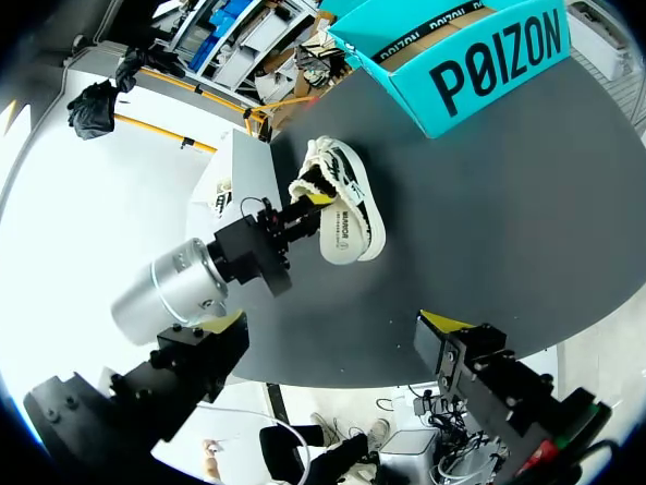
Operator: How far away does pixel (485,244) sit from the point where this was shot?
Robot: 24.8 cm
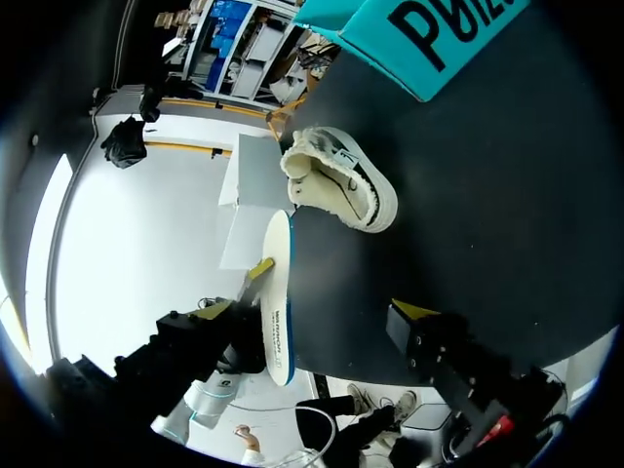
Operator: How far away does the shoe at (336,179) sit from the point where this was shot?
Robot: 35.2 cm
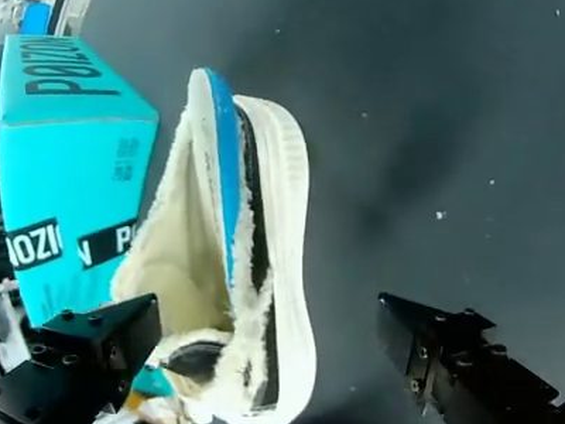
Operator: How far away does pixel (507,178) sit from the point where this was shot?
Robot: 11.7 cm
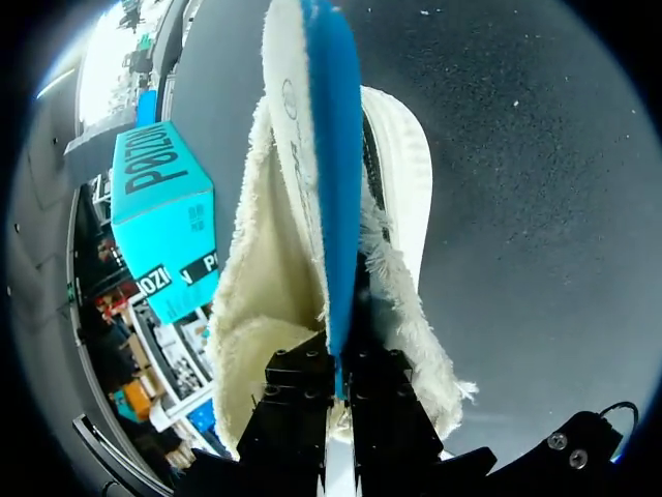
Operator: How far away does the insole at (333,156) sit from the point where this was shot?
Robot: 4.9 cm
